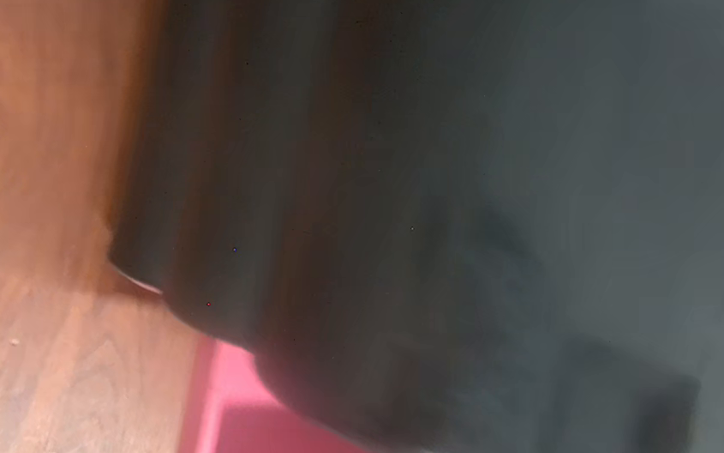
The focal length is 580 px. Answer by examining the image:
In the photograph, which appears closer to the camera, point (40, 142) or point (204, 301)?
point (204, 301)

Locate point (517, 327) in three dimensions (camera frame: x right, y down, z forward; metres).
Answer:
(0.026, 0.017, 0.116)

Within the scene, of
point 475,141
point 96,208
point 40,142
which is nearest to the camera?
point 475,141

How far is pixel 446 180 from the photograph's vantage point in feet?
0.37

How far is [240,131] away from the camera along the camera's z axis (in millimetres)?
161

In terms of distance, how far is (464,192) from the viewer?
0.11m

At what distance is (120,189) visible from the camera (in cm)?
23.8

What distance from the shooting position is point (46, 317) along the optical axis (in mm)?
224

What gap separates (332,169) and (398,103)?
1.8 centimetres

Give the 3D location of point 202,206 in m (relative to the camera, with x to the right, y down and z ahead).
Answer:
(-0.048, -0.005, 0.166)

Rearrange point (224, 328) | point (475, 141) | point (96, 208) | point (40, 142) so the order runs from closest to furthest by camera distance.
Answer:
1. point (475, 141)
2. point (224, 328)
3. point (40, 142)
4. point (96, 208)

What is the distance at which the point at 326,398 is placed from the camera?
118mm

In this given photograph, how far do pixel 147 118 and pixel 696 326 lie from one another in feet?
0.57

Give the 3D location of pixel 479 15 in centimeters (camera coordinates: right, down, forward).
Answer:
(1.9, -3.5, 11.3)

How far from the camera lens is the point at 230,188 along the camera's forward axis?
160 mm

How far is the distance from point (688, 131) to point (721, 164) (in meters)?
0.01

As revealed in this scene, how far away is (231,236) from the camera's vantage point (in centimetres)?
15.8

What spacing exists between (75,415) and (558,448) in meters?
0.20

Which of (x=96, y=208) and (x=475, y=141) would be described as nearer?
(x=475, y=141)

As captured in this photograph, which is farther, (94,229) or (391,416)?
(94,229)

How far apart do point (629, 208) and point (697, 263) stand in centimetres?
2.9

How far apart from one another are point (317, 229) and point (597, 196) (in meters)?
0.05

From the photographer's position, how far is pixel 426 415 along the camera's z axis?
114 mm
